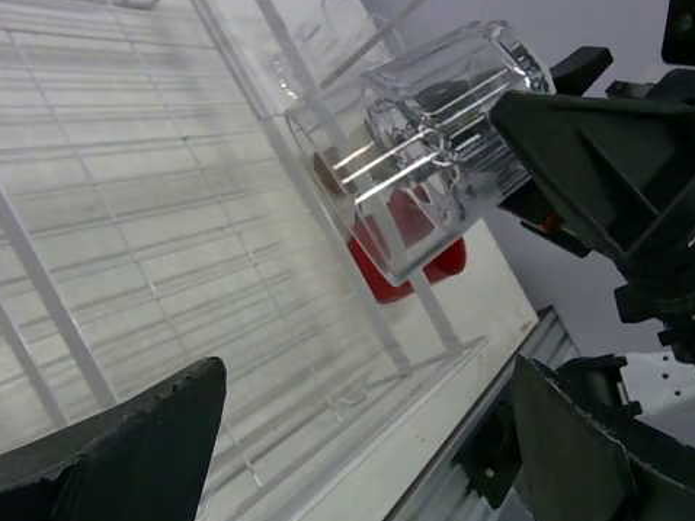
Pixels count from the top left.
[request] Distance from camera: which is greater, the spot at 409,294 or the spot at 79,24?
[reply] Comparing the spot at 79,24 and the spot at 409,294, the more distant object is the spot at 409,294.
[request] So how far is the spot at 541,380 from the spot at 138,363?
[reply] The 3D distance between the spot at 541,380 and the spot at 138,363 comes to 31.7 centimeters.
[request] I want to know how far the spot at 169,496 is from the camera.
[reply] The camera's distance to the spot at 169,496 comes out to 11.3 centimeters.
[request] Which is nearer to the camera, would you say: the spot at 138,363 or the spot at 541,380?
[reply] From the camera's viewpoint, the closer of the spot at 138,363 and the spot at 541,380 is the spot at 541,380.
[request] How far away from the viewer does the spot at 300,352 sit?
[reply] The spot at 300,352 sits 47.1 centimeters from the camera.
[request] What's the depth to the spot at 380,384?
[reply] The image puts the spot at 380,384 at a depth of 51.9 centimeters.
